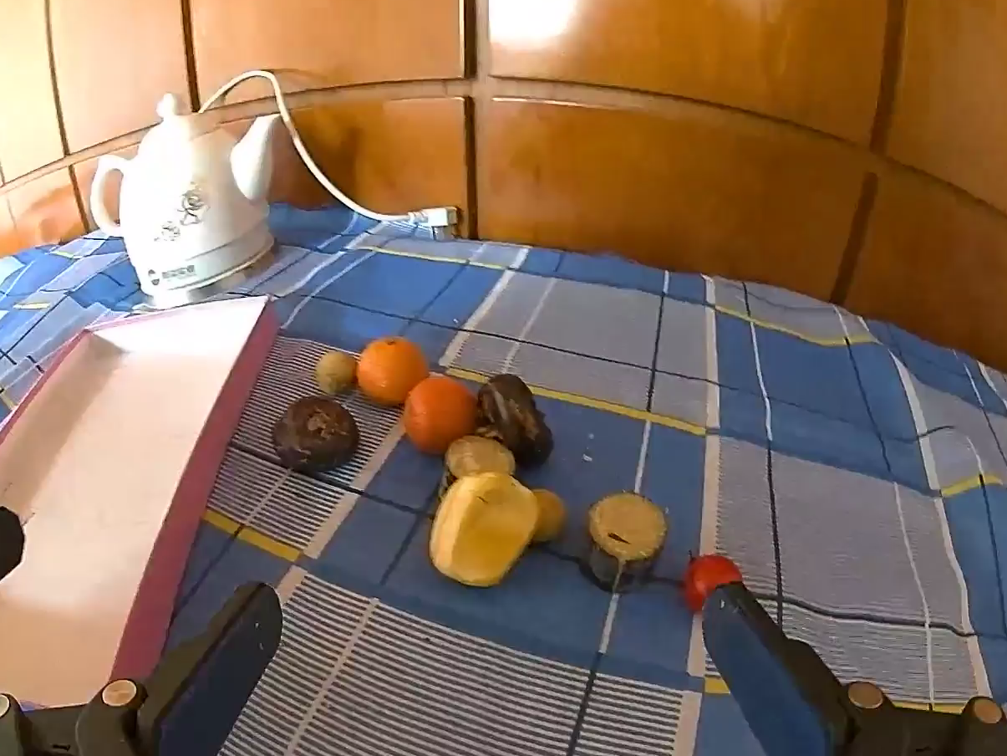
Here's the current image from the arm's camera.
To bring the white ceramic kettle toward the yellow fruit located at (485, 520), should the gripper drag it rightward in the image?
A) no
B) yes
Answer:
B
If you slide a sheet of paper up over the printed photo from its bottom edge, which of the red tomato located at (708, 569) or the white ceramic kettle gets hidden first?
A) the white ceramic kettle
B) the red tomato
Answer:
B
If this scene were split into depth-ordered layers for compositing, would the layer for the red tomato located at (708, 569) sit below the layer for the white ceramic kettle?
A) yes
B) no
Answer:
B
Suppose the red tomato located at (708, 569) and the white ceramic kettle were aligned directly in front of the lens, one behind the other. Which would hide the other, the white ceramic kettle or the red tomato located at (708, 569)?
A) the white ceramic kettle
B) the red tomato
Answer:
B
If things can only be pushed leftward in the camera's view, which of the white ceramic kettle or the red tomato located at (708, 569) should be pushed to widen the gap between them?
A) the white ceramic kettle
B) the red tomato
Answer:
A
Should the camera swing right or left to carry the red tomato located at (708, 569) away from the centre of the view?
A) left
B) right
Answer:
A
